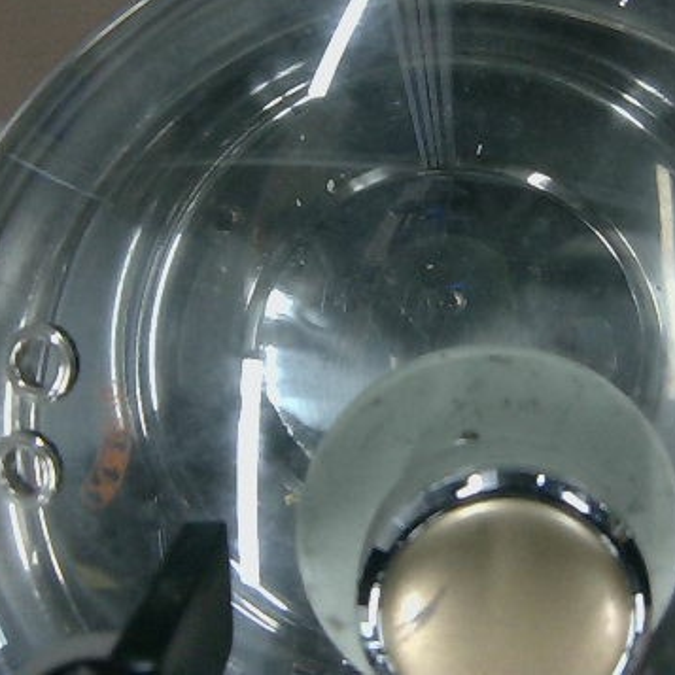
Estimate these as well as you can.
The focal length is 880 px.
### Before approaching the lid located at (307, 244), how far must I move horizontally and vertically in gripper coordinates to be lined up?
left 4.6 cm, then up 3.9 cm

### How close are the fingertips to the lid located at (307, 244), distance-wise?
12.6 cm

